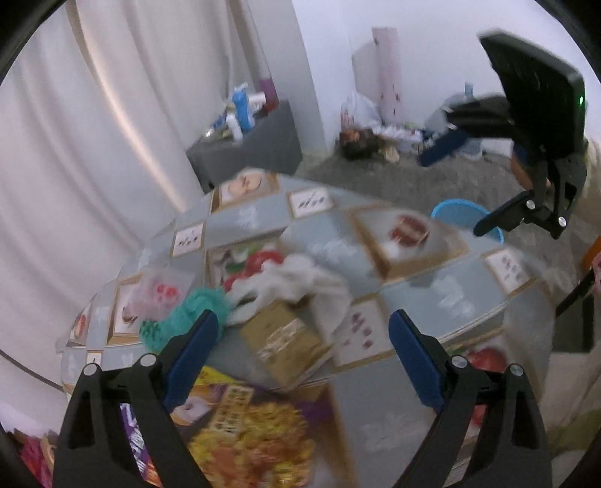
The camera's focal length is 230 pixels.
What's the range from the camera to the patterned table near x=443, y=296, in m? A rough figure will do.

0.22 m

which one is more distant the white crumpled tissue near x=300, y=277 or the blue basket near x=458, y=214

the blue basket

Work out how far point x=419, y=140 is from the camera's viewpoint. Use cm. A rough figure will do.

111 cm

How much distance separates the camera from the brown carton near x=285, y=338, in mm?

197 mm

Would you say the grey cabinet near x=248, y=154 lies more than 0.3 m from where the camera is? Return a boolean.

true

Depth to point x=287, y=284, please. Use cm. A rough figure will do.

23 cm

